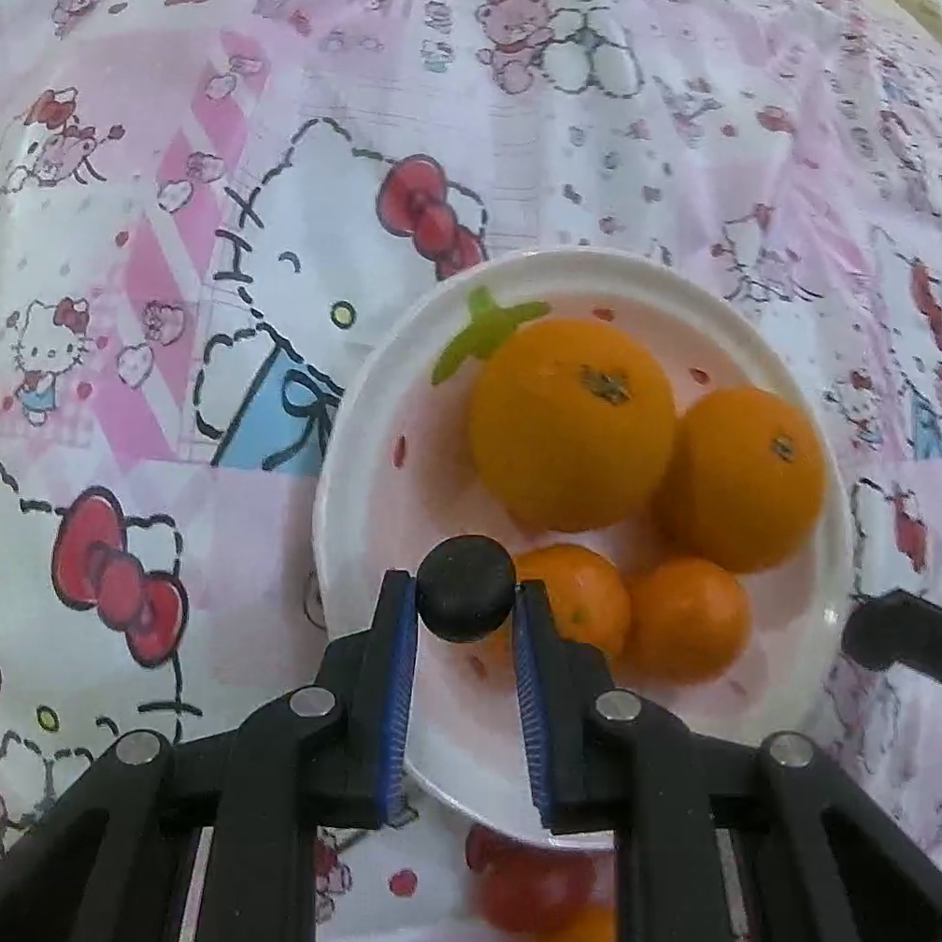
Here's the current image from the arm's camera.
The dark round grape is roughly 2.1 centimeters across.
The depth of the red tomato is 13.5 centimeters.
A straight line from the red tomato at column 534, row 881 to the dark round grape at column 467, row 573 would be 10.7 centimeters long.
